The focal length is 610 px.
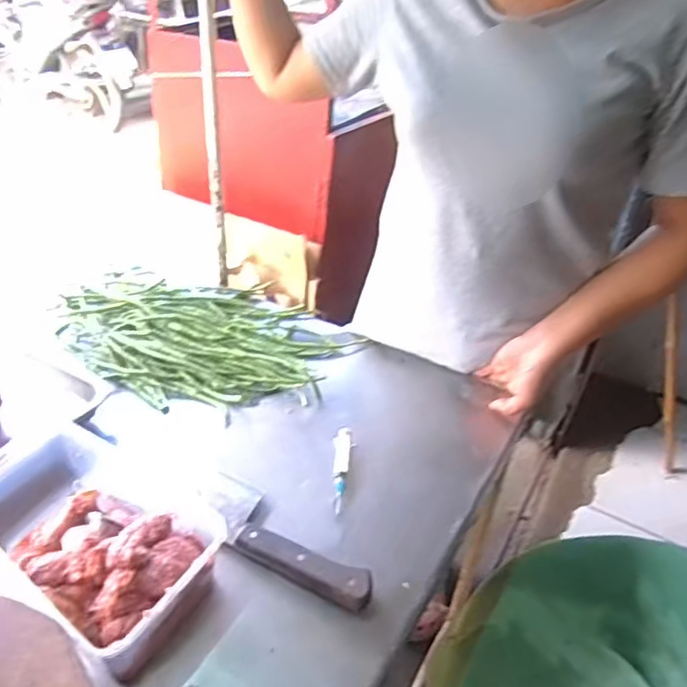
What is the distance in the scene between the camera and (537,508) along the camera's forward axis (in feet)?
5.151

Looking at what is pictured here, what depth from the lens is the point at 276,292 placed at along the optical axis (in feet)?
5.497

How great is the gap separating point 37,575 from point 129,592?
0.086 meters

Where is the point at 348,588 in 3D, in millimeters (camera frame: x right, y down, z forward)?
(3, 224, 557)

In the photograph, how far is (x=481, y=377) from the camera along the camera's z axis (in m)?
0.873

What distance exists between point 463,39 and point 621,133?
0.634 feet

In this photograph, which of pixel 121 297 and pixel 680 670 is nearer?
pixel 680 670

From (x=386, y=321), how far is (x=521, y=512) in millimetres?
883

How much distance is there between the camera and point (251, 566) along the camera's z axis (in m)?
0.581

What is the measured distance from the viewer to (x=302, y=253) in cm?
164.4

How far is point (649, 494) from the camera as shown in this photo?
1.657 meters

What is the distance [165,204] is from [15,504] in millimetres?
1477

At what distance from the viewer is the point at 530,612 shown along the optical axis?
2.457ft

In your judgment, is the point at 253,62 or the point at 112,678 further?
the point at 253,62

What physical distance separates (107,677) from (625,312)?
65.8cm

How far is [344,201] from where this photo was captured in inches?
64.96

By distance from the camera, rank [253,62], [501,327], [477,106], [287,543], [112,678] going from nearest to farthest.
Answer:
1. [112,678]
2. [287,543]
3. [477,106]
4. [501,327]
5. [253,62]

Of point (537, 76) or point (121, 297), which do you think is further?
point (121, 297)

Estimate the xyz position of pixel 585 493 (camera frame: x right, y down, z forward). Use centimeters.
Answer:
(61.7, 38.8, 164.2)

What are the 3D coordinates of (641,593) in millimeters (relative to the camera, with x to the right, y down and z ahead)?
(360, 306, 784)

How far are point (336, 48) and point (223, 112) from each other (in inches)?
31.60

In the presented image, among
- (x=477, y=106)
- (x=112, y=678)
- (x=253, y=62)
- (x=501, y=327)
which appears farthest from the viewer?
(x=253, y=62)

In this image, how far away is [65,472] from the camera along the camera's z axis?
0.635 m
